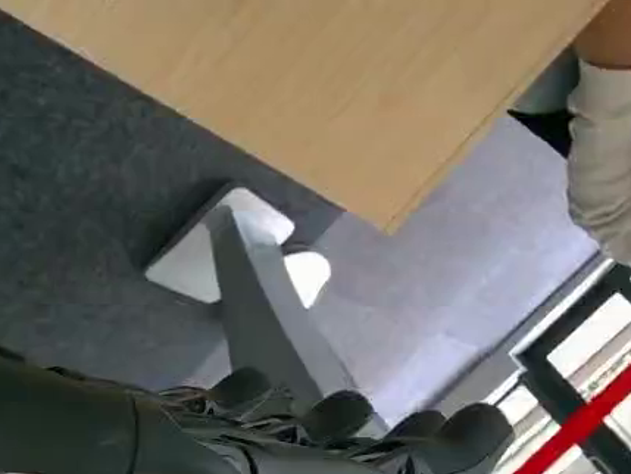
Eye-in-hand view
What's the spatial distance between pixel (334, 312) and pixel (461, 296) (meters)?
0.83 m.
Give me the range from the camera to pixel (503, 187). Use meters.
2.51 m.
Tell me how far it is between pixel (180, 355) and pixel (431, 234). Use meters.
1.05 m.
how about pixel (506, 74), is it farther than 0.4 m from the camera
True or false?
True.
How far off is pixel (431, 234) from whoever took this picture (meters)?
2.45 m.
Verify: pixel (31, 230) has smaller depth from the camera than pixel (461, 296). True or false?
True.
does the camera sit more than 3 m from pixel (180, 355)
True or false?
False.
